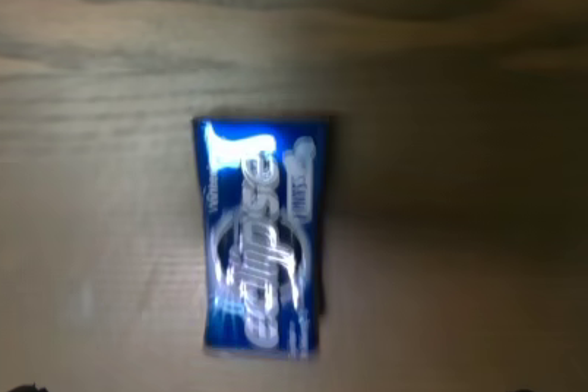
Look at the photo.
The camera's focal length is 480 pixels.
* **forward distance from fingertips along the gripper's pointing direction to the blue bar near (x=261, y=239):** 57 mm
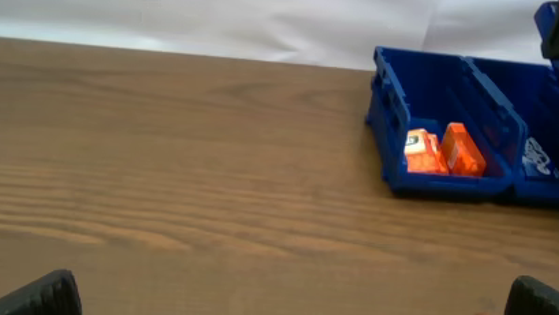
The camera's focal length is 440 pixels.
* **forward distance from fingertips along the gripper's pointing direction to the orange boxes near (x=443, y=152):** 310 mm
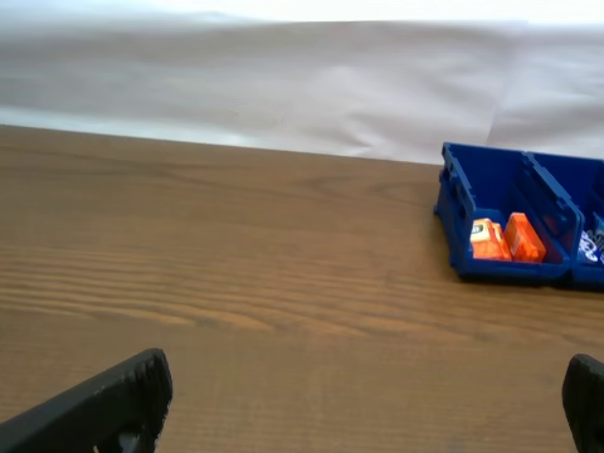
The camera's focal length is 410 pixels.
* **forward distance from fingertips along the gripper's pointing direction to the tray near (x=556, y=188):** 314 mm
